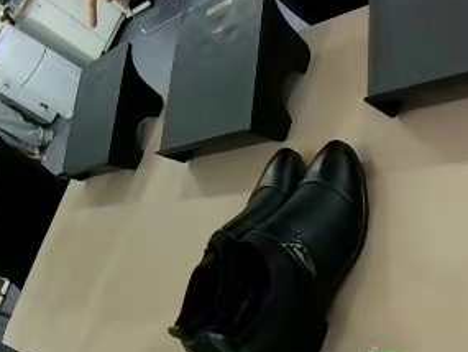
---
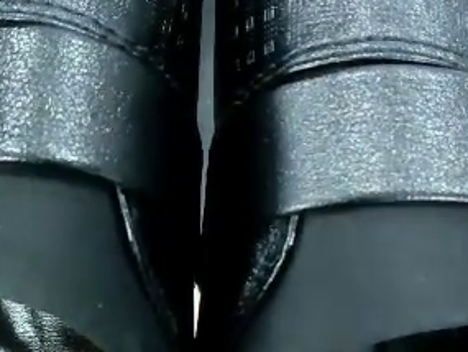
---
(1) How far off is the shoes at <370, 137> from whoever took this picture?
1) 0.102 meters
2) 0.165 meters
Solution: 1) 0.102 meters
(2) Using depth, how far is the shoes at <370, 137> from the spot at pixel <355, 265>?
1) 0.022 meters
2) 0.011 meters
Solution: 1) 0.022 meters
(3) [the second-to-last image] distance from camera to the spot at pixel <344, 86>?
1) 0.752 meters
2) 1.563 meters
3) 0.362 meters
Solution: 1) 0.752 meters
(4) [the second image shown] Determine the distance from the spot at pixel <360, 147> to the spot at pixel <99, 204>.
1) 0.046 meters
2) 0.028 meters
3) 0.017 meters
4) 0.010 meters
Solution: 1) 0.046 meters
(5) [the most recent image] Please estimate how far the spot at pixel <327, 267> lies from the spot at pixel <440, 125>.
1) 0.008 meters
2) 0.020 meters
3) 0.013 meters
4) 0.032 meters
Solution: 4) 0.032 meters
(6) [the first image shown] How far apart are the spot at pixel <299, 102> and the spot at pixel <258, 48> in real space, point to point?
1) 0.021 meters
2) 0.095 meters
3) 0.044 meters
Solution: 2) 0.095 meters
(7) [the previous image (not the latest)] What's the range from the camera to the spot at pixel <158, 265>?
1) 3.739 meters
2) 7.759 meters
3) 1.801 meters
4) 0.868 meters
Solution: 4) 0.868 meters
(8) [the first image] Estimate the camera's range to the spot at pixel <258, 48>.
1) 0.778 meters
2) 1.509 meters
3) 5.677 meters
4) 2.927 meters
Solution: 1) 0.778 meters
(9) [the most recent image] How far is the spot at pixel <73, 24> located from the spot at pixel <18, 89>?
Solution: 0.017 meters
